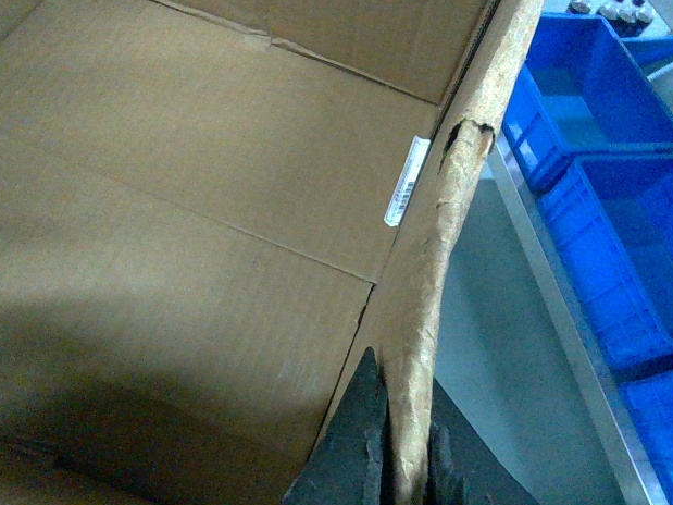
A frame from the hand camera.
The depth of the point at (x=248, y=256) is 26.8 cm.
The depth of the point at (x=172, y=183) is 28.2 cm.
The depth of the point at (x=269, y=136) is 30.2 cm.
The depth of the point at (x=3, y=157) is 27.9 cm.
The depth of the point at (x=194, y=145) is 29.5 cm.
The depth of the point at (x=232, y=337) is 24.8 cm.
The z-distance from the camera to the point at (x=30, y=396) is 22.8 cm.
